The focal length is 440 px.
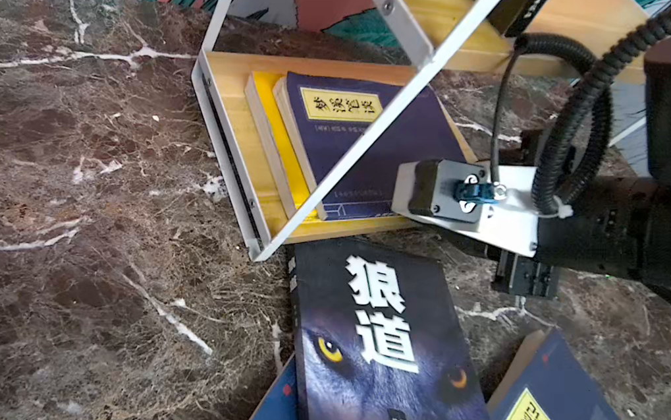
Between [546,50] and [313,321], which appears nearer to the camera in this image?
[546,50]

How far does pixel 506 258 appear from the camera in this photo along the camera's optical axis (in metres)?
0.337

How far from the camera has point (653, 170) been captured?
278 millimetres

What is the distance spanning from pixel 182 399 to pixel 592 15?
14.95 inches

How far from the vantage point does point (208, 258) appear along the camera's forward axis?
0.347 metres

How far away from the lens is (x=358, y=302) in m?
0.379

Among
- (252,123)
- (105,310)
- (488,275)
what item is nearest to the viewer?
(105,310)

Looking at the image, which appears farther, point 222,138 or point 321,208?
point 222,138

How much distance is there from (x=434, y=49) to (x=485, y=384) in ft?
1.024

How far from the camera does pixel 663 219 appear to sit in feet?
0.953

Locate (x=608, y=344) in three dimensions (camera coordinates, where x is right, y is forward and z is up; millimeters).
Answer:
(273, 561, -134)

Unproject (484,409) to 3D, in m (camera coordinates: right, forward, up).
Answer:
(0.104, 0.368, -0.140)

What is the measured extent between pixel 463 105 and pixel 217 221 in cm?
43.8

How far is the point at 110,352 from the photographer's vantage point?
0.878 ft

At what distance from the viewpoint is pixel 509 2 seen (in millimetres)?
267

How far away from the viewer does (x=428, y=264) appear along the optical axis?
44.5cm

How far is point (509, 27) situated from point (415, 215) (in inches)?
4.14

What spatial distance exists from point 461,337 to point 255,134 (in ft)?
0.776

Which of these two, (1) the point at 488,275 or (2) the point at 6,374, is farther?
(1) the point at 488,275

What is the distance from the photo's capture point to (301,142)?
0.378 m

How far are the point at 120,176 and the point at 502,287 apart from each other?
29.3 centimetres

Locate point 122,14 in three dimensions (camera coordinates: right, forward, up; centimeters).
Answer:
(-22.6, 43.7, 19.6)

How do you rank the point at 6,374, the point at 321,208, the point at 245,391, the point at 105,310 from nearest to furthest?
the point at 6,374, the point at 105,310, the point at 245,391, the point at 321,208
